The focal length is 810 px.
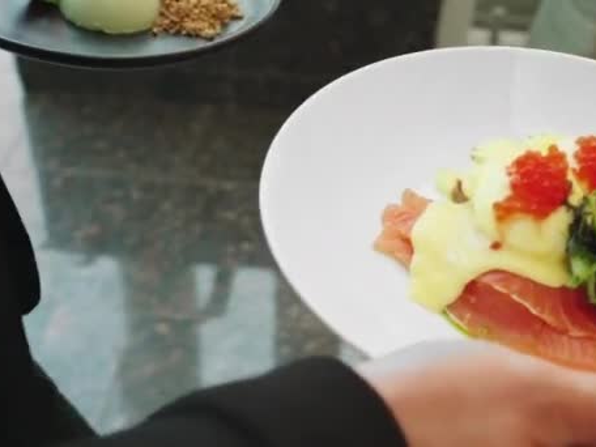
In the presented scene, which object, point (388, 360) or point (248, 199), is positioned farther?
point (248, 199)

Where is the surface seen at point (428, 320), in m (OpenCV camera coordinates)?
(0.09, 0.07, 0.58)

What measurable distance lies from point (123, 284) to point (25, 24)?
18.8 inches

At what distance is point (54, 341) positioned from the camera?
3.32ft

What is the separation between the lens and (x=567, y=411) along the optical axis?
30 centimetres

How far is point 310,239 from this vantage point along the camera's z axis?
58cm

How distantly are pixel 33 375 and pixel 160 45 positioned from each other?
0.27 m

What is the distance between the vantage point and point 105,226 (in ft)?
3.72

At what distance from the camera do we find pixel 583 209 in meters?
0.59

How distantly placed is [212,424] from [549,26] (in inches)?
39.2

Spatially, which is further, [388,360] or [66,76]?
[66,76]

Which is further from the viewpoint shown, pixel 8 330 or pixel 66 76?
pixel 66 76

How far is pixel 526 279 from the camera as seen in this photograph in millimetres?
604

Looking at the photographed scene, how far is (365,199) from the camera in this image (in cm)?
65

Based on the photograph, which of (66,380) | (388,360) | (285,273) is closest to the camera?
(388,360)

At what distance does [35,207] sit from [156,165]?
0.18 metres

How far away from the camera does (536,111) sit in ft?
2.29

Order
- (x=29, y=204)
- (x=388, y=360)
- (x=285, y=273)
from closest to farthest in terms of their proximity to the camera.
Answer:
1. (x=388, y=360)
2. (x=285, y=273)
3. (x=29, y=204)

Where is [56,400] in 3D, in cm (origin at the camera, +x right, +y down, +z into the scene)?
(-20, 15, 67)

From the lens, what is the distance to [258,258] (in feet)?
3.61

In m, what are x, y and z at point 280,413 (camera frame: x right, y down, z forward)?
(-0.01, 0.06, 0.26)

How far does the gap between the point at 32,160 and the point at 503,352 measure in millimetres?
1031

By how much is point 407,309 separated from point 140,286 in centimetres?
56
